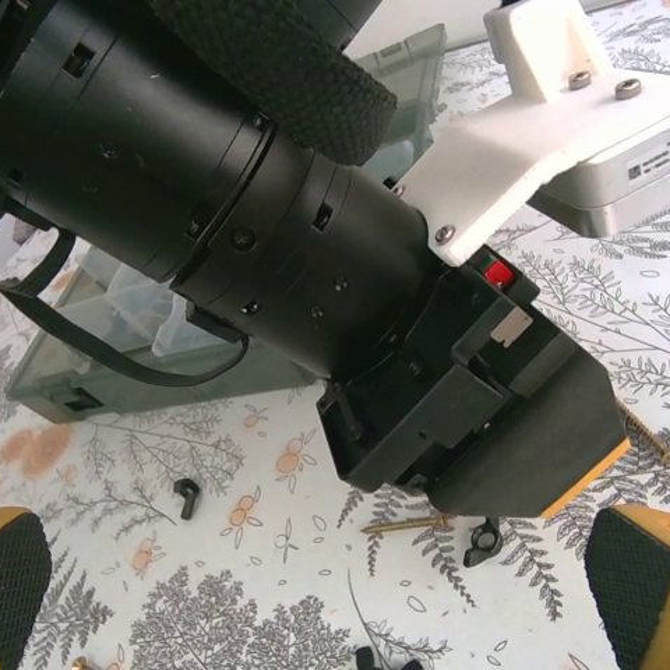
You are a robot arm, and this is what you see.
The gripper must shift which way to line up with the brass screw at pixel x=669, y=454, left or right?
Right.
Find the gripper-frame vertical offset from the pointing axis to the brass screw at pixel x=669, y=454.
Down: 59 millimeters.
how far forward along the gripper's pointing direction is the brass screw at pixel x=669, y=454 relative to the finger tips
Approx. 94 millimeters.
